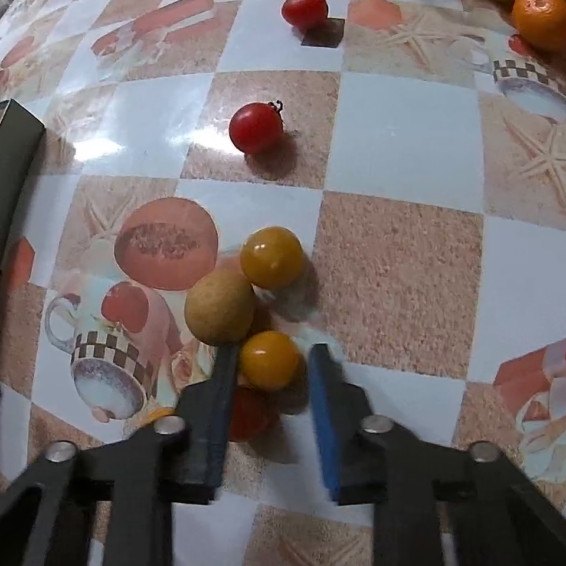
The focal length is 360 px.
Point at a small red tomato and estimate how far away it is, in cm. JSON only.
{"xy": [304, 10], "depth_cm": 14.8}
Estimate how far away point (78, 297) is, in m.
0.160
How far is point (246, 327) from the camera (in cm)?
12.6
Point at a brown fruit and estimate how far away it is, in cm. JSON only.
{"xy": [222, 300], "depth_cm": 11.9}
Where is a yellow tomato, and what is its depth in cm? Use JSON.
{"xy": [271, 362], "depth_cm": 11.4}
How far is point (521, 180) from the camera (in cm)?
12.3
